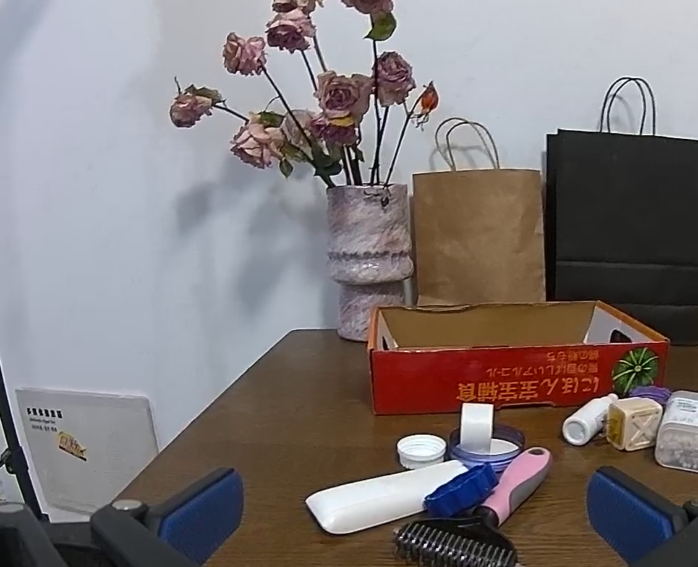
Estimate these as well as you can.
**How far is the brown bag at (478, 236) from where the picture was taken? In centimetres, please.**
83.1 cm.

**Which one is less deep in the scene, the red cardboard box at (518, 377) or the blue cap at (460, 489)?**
The blue cap.

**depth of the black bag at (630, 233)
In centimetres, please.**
73.8 cm.

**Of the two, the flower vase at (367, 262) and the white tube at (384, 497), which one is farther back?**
The flower vase.

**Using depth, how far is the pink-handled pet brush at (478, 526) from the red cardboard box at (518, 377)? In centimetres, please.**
24.6 cm.

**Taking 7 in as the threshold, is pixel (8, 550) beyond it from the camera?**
No.

